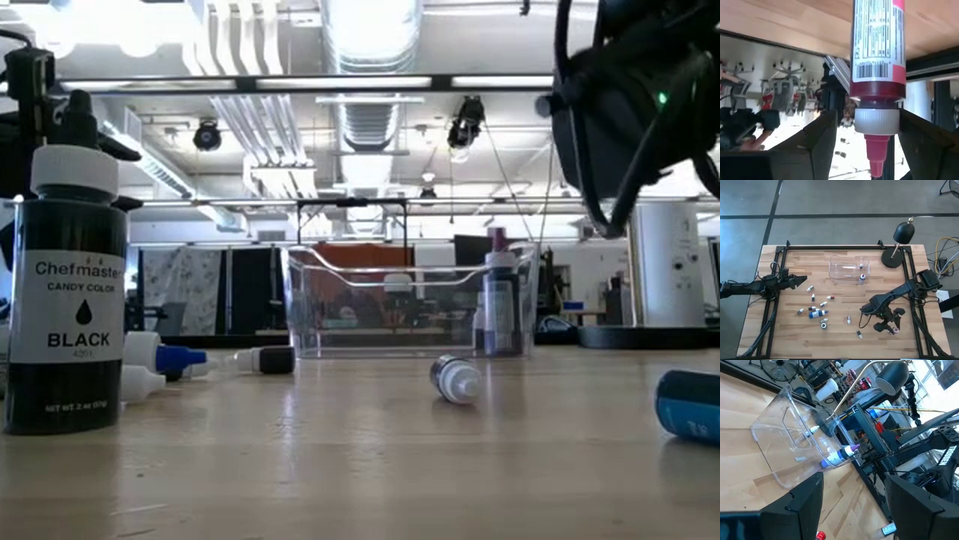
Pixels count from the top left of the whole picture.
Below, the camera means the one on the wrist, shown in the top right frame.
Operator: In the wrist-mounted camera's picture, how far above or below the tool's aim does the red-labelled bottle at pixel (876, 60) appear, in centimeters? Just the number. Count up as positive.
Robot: 4.0
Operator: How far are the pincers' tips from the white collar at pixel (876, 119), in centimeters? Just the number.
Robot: 2.1
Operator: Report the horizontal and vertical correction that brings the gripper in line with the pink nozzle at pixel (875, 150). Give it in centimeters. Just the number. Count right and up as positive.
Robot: 0.1, -0.7
